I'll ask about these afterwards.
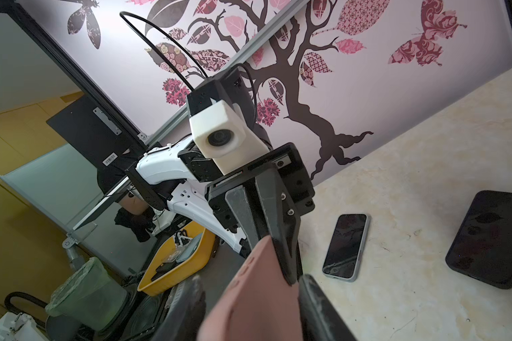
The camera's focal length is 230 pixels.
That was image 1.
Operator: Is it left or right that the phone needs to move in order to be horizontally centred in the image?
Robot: Left.
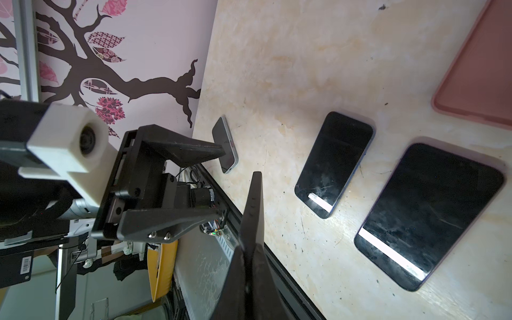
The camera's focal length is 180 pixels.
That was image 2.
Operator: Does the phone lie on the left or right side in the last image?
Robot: Right.
